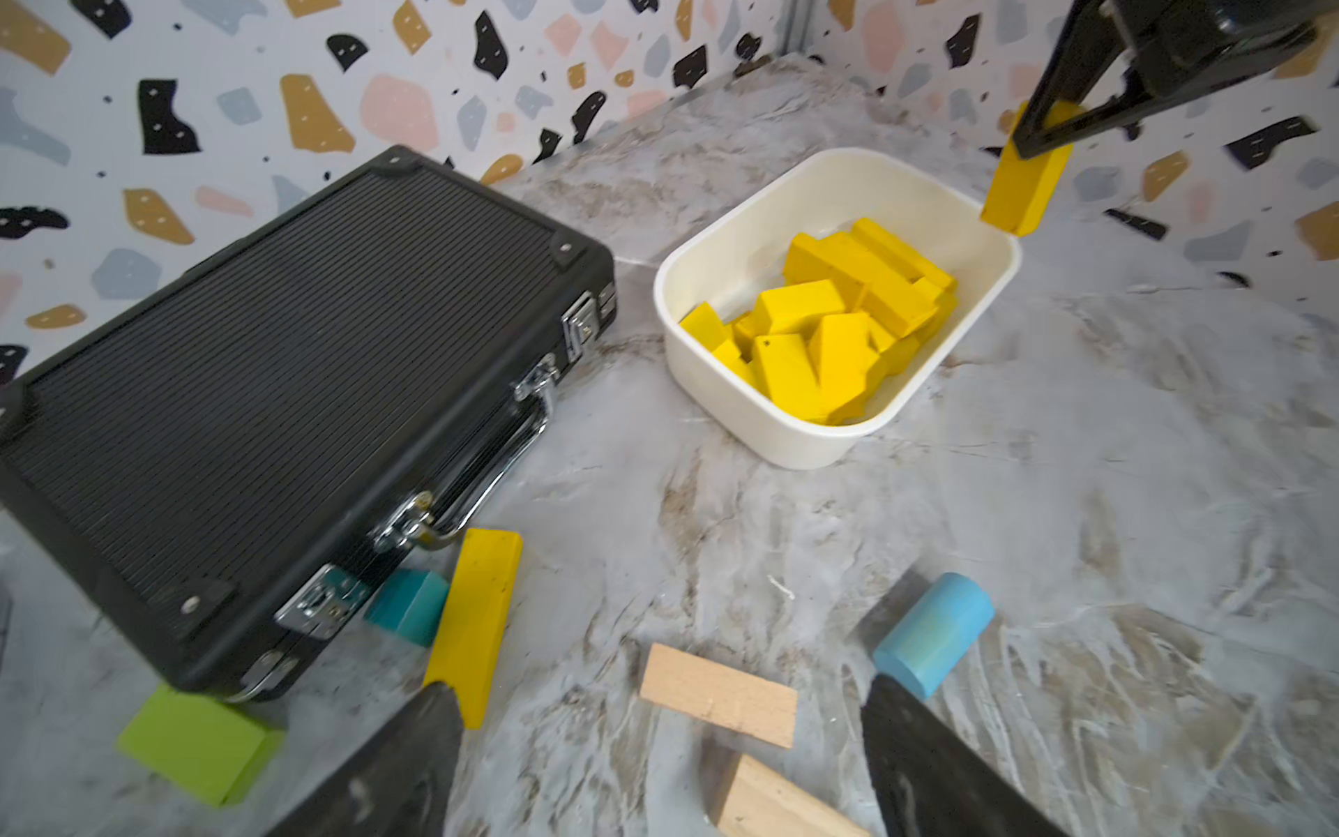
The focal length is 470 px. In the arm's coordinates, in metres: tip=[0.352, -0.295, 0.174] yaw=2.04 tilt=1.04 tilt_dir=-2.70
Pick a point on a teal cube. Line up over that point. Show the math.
Teal cube: pixel (410, 604)
Going straight down, the gripper lands at: (648, 735)
Offset right in the picture ~ -0.113 m
Offset up in the picture ~ 0.048 m
Picture right, in the arm's axes = (cos(yaw), sin(yaw)) = (cos(2.04), sin(2.04)) = (-0.452, 0.892)
Picture up, in the arm's axes = (-sin(yaw), cos(yaw)) = (-0.892, -0.452)
Move = offset right * picture right + offset up * picture up = -0.113 * (-0.452, 0.892) + 0.048 * (-0.892, -0.452) = (0.008, -0.122) m
Target = tip + move = (0.352, -0.295) + (0.008, -0.122) = (0.360, -0.417) m
Distance to move = sqrt(0.008**2 + (-0.122)**2) = 0.122 m
Already lined up (within 0.02 m)? 0.122 >= 0.02, so no
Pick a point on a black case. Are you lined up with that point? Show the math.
Black case: pixel (290, 378)
Going straight down, the gripper lands at: (648, 735)
Offset right in the picture ~ -0.194 m
Offset up in the picture ~ 0.151 m
Picture right, in the arm's axes = (cos(yaw), sin(yaw)) = (cos(2.04), sin(2.04)) = (-0.452, 0.892)
Picture up, in the arm's axes = (-sin(yaw), cos(yaw)) = (-0.892, -0.452)
Move = offset right * picture right + offset up * picture up = -0.194 * (-0.452, 0.892) + 0.151 * (-0.892, -0.452) = (-0.047, -0.241) m
Target = tip + move = (0.352, -0.295) + (-0.047, -0.241) = (0.305, -0.536) m
Distance to move = sqrt((-0.047)**2 + (-0.241)**2) = 0.246 m
Lined up (within 0.02 m)? 0.246 >= 0.02, so no
